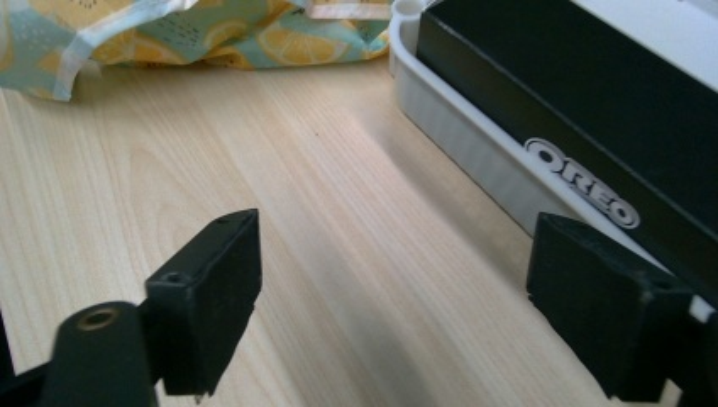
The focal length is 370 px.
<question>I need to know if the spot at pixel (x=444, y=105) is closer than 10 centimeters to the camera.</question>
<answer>no</answer>
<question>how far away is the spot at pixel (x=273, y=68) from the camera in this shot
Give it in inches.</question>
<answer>7.9 inches</answer>
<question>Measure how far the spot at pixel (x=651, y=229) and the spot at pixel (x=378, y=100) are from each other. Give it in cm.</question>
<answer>12.7 centimeters</answer>
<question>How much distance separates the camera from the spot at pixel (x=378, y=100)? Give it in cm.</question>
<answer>19.0 centimeters</answer>
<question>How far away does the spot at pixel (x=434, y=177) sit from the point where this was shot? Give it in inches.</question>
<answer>6.6 inches</answer>
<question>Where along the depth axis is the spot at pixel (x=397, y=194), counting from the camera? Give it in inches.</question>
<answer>6.5 inches</answer>
